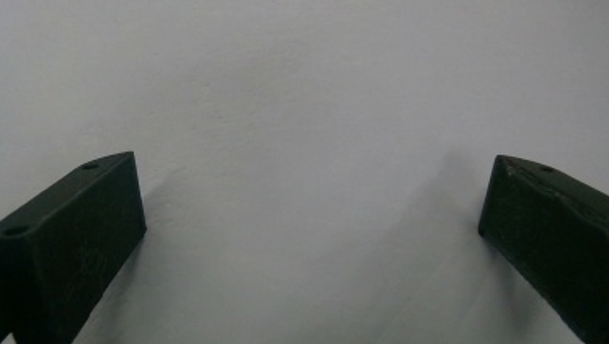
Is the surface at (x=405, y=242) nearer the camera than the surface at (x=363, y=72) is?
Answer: yes
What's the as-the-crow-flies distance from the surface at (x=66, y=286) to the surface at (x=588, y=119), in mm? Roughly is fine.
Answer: ~152 mm
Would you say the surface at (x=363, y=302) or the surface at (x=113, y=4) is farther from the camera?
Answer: the surface at (x=113, y=4)
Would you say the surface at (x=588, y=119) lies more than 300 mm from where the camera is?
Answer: no
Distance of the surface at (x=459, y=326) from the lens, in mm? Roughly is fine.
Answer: ~90 mm
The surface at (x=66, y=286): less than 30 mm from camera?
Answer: no
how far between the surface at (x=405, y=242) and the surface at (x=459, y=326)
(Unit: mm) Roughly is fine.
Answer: ~24 mm
